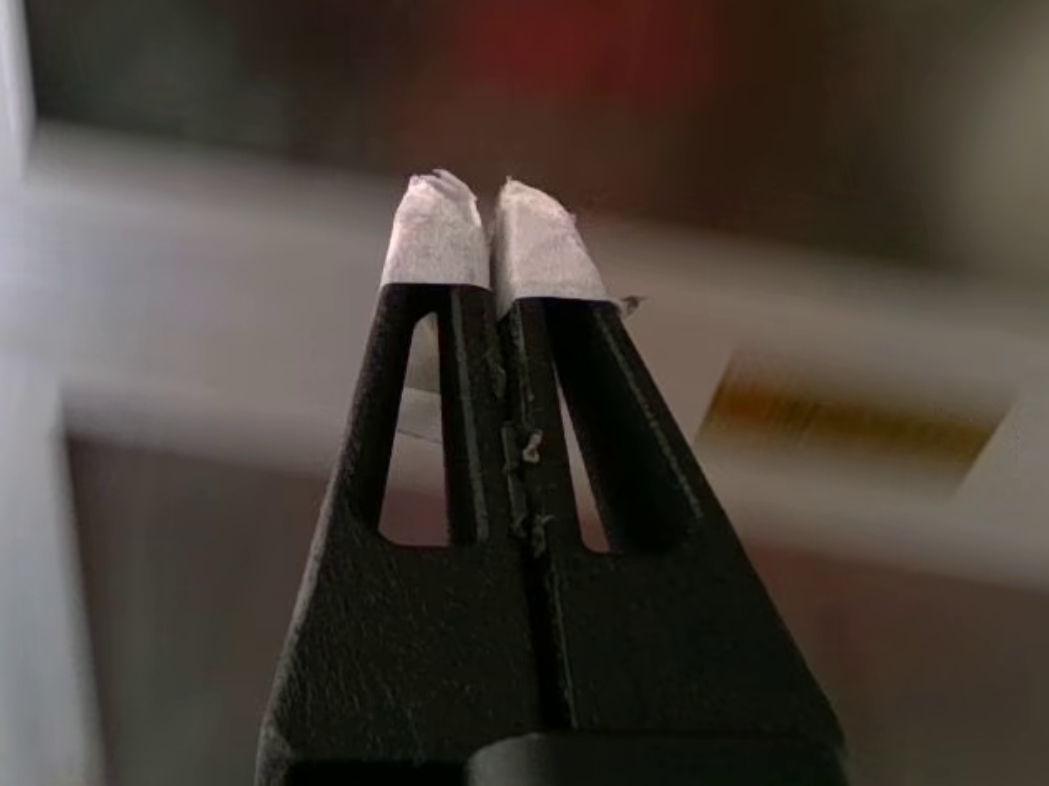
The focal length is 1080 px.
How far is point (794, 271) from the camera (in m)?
0.341
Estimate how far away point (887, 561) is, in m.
0.408
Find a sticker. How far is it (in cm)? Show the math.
Pixel: (782, 410)
Opposite edges: (712, 399), (991, 439)
Apparent size = √((991 − 712)² + (439 − 399)²) = 282 px
Real size ≈ 9.7 cm
Distance = focal length × real size / apparent size = 1080 × 9.7 / 282 = 37.1 cm
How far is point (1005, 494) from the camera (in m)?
0.384
